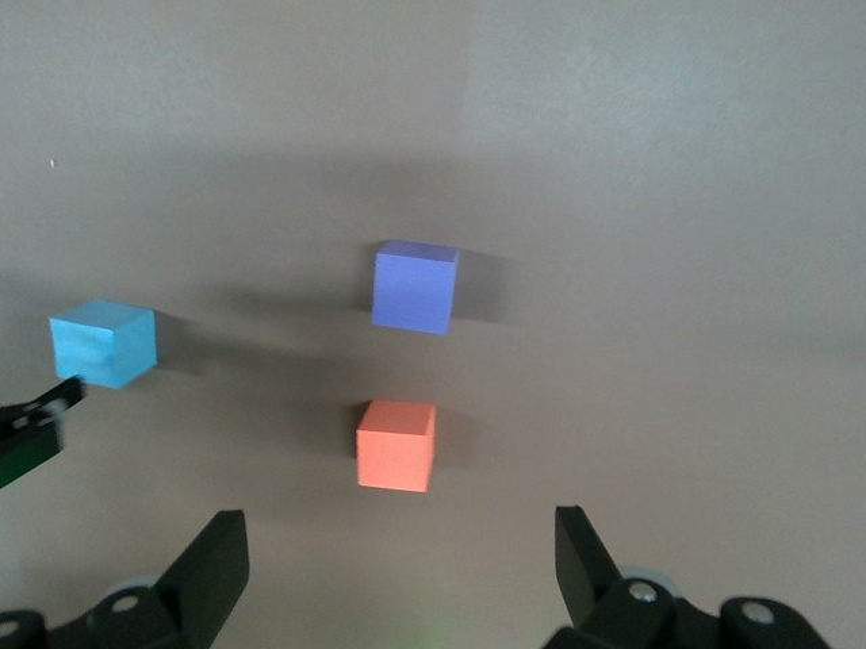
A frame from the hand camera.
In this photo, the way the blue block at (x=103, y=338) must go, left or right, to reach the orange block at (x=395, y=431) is right.
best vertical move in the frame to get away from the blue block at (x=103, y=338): down
